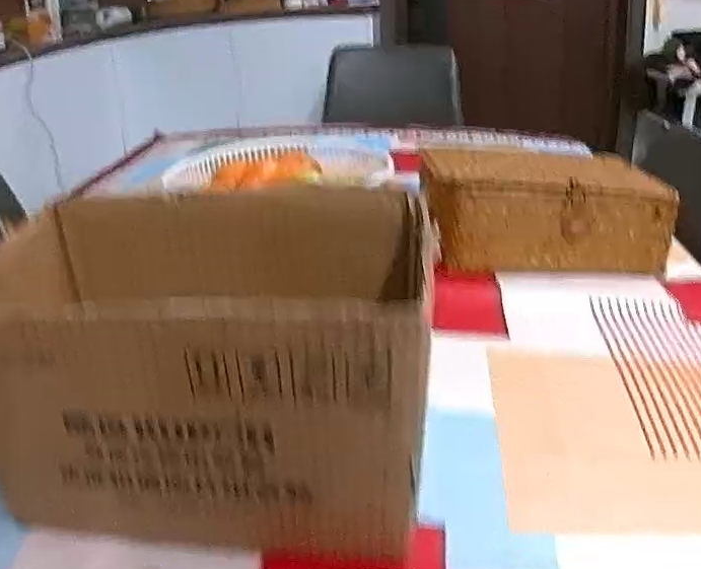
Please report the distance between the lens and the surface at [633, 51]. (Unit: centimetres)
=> about 206 centimetres
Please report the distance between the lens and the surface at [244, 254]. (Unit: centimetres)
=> about 37 centimetres
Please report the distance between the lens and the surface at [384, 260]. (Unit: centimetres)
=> about 36 centimetres
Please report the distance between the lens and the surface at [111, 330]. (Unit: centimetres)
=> about 23 centimetres
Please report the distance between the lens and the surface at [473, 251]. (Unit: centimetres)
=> about 58 centimetres
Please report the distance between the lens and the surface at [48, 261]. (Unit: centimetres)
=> about 36 centimetres
